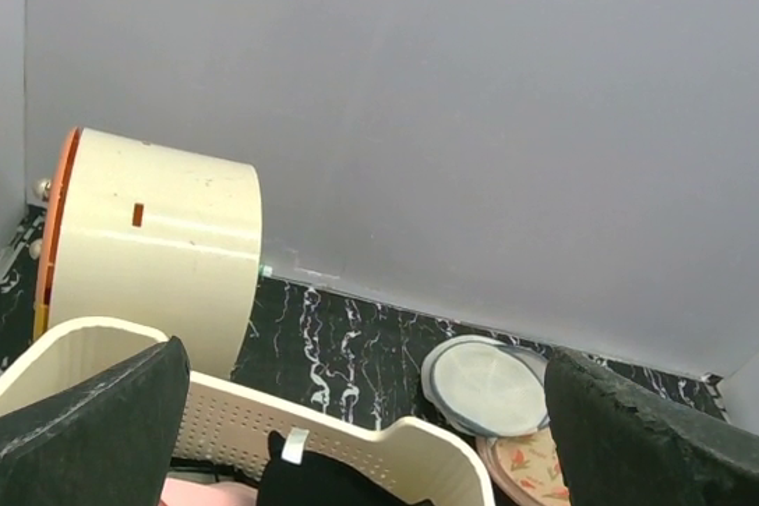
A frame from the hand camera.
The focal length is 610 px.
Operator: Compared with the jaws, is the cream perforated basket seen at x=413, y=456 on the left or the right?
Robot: right
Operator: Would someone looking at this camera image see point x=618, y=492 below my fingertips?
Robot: yes
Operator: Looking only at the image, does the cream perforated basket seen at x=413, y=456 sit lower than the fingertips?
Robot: yes
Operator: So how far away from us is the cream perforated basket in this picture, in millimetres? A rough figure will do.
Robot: 515 mm
